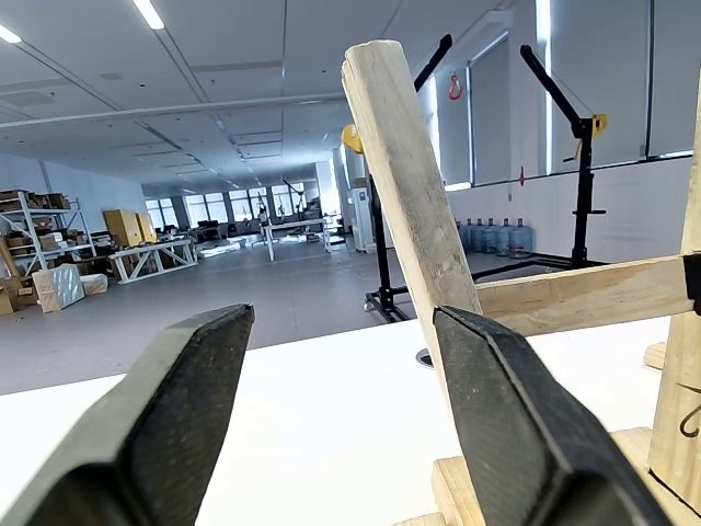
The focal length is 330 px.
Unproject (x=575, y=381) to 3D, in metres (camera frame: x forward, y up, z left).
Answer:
(0.307, -0.087, -0.207)

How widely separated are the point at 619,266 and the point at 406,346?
29.4cm

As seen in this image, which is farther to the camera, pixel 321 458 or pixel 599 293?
pixel 321 458

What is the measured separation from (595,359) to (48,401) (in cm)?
61.9

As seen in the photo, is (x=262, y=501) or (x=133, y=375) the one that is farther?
(x=262, y=501)

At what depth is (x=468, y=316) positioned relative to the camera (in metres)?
0.09

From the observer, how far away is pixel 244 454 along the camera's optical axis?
10.76 inches

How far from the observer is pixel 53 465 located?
4.6 cm

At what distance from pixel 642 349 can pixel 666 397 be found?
0.23 m

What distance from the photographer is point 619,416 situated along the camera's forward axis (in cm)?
25.7

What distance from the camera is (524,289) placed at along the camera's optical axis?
137 mm

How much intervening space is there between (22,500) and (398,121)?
5.07 inches

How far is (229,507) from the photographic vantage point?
224 millimetres

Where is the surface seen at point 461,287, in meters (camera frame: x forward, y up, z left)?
(0.124, 0.000, -0.042)

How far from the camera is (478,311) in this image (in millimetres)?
125

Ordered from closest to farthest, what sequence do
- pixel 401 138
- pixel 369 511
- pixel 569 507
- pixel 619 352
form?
pixel 569 507 → pixel 401 138 → pixel 369 511 → pixel 619 352

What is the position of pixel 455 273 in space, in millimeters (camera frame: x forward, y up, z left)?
(124, 5, -39)

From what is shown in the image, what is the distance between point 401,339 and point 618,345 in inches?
9.27

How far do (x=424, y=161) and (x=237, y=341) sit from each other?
0.09 metres

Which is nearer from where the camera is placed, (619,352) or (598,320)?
(598,320)

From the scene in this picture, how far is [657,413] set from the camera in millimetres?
171

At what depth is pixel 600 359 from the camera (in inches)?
13.21

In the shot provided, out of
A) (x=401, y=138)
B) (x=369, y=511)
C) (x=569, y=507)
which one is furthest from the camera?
(x=369, y=511)
